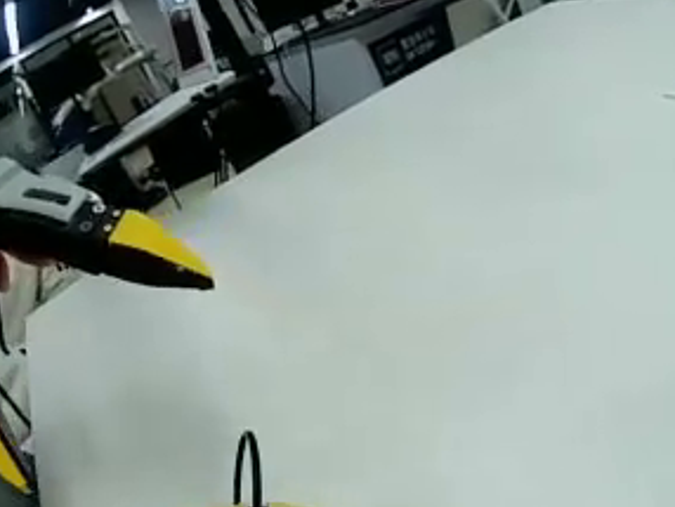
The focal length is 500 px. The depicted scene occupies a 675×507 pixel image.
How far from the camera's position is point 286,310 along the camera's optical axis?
32.2 cm

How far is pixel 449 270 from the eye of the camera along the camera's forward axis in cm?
29.3

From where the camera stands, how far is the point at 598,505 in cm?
13.9

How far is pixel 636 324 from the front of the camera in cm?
19.9

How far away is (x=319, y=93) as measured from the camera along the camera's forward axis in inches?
91.55

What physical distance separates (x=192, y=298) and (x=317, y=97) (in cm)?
213.1

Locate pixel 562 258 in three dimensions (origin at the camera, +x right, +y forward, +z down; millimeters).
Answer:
(126, 259, 2)

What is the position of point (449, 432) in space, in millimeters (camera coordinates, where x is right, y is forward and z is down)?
(48, 194, 72)

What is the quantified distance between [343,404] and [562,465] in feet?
0.355

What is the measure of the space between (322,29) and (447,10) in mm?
631

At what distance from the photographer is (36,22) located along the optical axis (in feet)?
12.516

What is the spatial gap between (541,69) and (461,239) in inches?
14.74

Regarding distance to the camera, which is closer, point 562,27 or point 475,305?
point 475,305

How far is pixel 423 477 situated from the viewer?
0.179 metres

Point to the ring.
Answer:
(244, 482)

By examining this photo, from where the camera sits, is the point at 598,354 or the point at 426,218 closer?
the point at 598,354

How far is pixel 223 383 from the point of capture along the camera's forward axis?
0.278m

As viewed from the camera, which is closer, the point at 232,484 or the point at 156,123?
the point at 232,484
